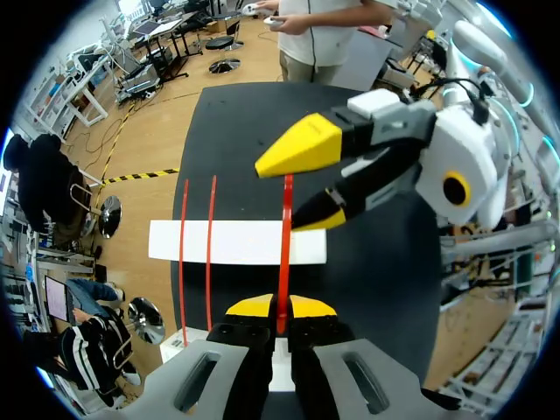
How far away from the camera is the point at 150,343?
875mm

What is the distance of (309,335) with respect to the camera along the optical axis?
0.200 feet

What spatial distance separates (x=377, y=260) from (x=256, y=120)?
0.448 metres

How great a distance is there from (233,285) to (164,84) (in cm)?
244.7

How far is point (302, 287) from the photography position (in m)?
0.346

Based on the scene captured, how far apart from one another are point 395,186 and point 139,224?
4.983 feet

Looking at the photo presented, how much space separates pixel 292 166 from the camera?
0.092 m

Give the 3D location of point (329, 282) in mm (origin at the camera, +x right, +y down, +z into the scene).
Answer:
(91, 134, 352)

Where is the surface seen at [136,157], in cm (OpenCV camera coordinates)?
(-133.0, -53.1, 120.8)

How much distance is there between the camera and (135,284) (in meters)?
0.979

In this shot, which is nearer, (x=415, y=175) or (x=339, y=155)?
(x=339, y=155)

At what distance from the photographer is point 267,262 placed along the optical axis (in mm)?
247

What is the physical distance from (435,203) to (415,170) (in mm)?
34

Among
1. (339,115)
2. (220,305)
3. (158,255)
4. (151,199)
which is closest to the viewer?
(339,115)

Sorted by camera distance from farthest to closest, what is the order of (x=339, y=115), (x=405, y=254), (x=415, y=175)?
1. (x=405, y=254)
2. (x=415, y=175)
3. (x=339, y=115)

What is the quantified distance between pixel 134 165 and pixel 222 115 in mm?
1386

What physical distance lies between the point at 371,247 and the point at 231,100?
53.5 cm

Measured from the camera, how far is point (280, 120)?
0.434m

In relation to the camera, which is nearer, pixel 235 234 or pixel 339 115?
pixel 339 115

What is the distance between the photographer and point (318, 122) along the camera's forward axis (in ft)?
0.274

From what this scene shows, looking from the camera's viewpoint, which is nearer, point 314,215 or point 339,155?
point 339,155

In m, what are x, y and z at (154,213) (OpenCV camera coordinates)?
(-0.946, -0.023, 1.114)

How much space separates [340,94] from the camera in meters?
0.481
